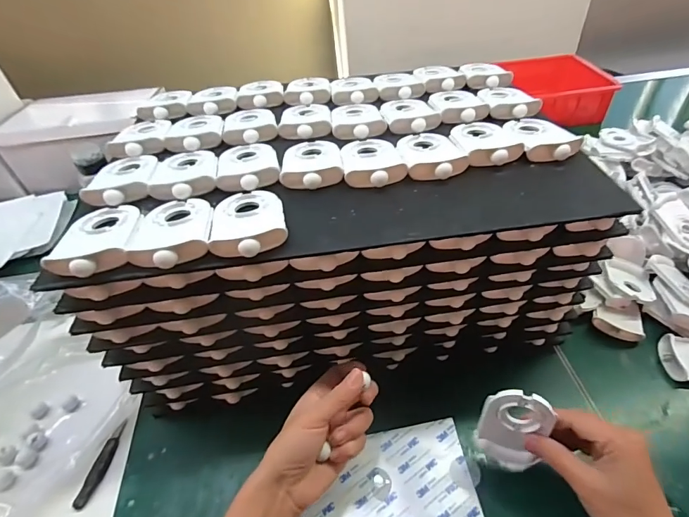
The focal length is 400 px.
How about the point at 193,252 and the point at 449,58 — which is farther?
the point at 449,58

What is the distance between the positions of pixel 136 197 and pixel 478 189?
0.313 meters

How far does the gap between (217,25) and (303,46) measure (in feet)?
1.029

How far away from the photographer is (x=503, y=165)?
38.2 centimetres

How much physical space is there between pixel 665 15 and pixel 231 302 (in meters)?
1.495

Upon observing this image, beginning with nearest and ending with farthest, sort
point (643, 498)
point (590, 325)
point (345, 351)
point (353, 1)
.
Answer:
1. point (643, 498)
2. point (345, 351)
3. point (590, 325)
4. point (353, 1)

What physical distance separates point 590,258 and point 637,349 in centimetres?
20.3

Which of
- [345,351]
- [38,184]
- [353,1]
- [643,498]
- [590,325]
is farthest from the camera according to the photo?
[353,1]

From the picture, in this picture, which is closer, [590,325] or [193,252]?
[193,252]

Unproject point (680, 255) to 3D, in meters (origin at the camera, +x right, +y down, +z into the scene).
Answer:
(0.463, -0.004, 0.518)

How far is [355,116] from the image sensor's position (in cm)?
46.3

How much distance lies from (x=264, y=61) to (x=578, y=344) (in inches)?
61.30

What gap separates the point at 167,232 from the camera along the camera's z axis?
331 mm

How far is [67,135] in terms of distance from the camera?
74.7cm

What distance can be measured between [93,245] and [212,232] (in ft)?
0.296

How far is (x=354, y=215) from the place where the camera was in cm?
35.0

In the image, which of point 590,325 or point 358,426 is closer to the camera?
point 358,426

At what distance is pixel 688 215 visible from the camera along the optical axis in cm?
55.0

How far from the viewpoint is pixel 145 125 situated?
0.499 meters

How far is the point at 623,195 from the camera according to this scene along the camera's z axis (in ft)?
1.093

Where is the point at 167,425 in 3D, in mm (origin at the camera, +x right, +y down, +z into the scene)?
(-194, 185, 461)

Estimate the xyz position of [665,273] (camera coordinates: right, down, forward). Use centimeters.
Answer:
(41.8, 2.0, 49.2)

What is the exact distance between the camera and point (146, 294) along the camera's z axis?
1.131ft
